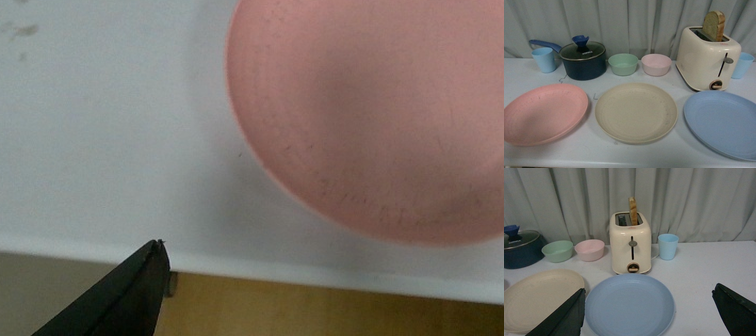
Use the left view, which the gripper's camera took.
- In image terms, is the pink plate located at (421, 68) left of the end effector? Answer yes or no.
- no
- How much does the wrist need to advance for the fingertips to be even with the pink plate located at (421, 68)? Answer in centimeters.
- 18.6 cm
